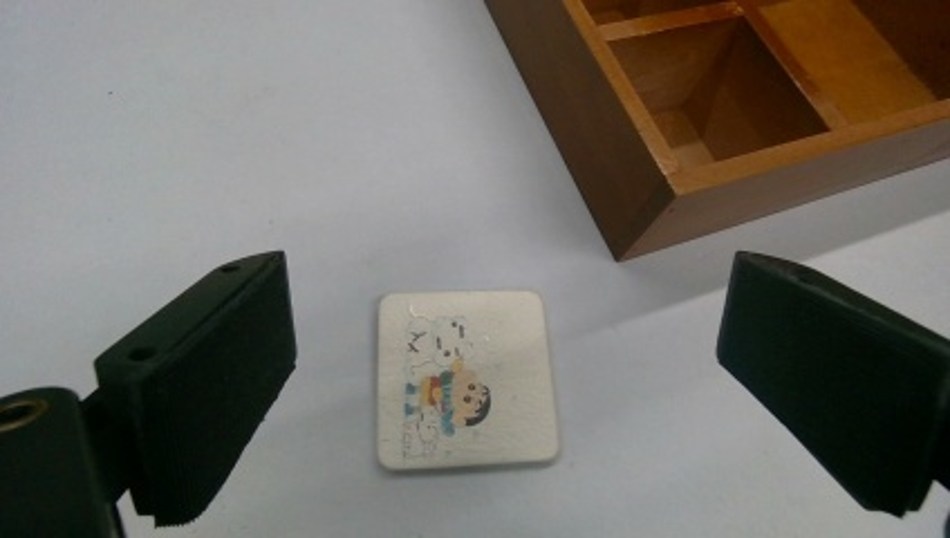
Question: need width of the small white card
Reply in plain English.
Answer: Looks like 5.7 cm.

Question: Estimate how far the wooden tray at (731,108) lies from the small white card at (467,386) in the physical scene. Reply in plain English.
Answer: It's about 14.9 cm.

